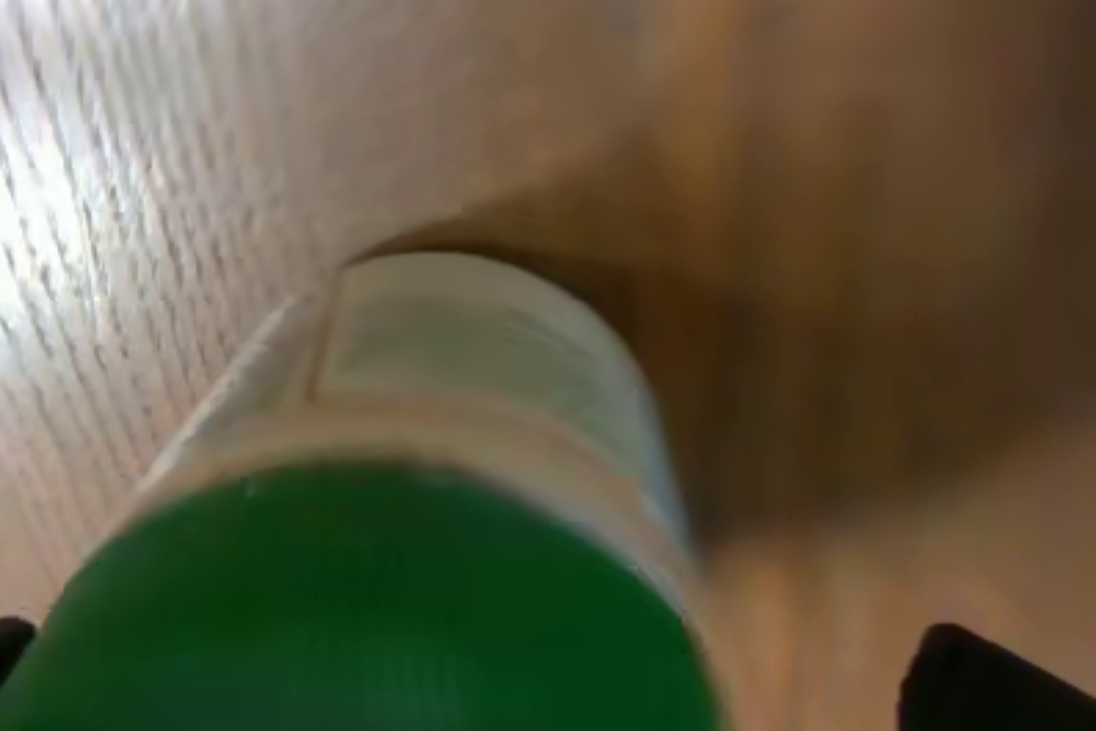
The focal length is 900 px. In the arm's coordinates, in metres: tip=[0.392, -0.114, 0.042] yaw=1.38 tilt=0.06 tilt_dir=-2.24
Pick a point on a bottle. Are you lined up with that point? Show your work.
Bottle: pixel (404, 580)
Going straight down, the gripper lands at: (478, 436)
Gap right in the image: about -0.004 m
Gap up in the image: about 0.027 m, ignoring height (the point only appears below the landing spot because of the viewpoint)
Image right, in the arm's axes = (cos(yaw), sin(yaw)) = (cos(1.38), sin(1.38)) = (0.190, 0.982)
Image up, in the arm's axes = (-sin(yaw), cos(yaw)) = (-0.982, 0.190)
Move = gap right * image right + gap up * image up = -0.004 * (0.190, 0.982) + 0.027 * (-0.982, 0.190) = (-0.027, 0.001) m
Target = tip + move = (0.392, -0.114) + (-0.027, 0.001) = (0.365, -0.113) m
Length of the move = sqrt((-0.027)^2 + 0.001^2) = 0.027 m
Lined up (within 0.02 m)? 0.027 >= 0.02, so no
